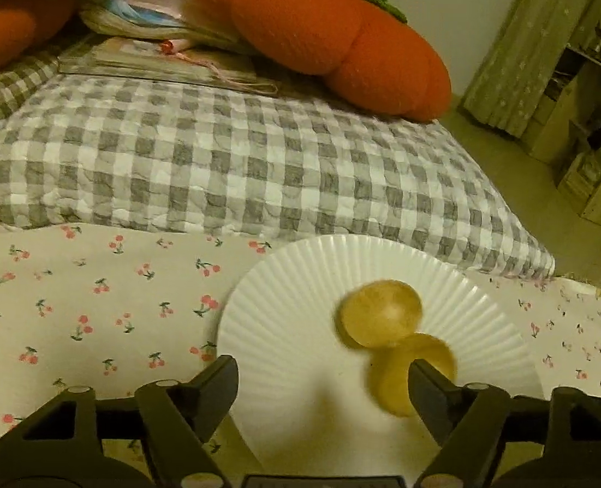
Measure how much further back the surface at (91, 299) is relative to the surface at (37, 377). In mm, please.
The surface at (91, 299) is 49 millimeters farther back.
Does the curtain lie beyond 790 millimeters of the camera? Write 1 for yes and 0 for no.
1
how far the surface at (517, 173) from the surface at (65, 323)
In mm, please.
Looks like 1962 millimeters.
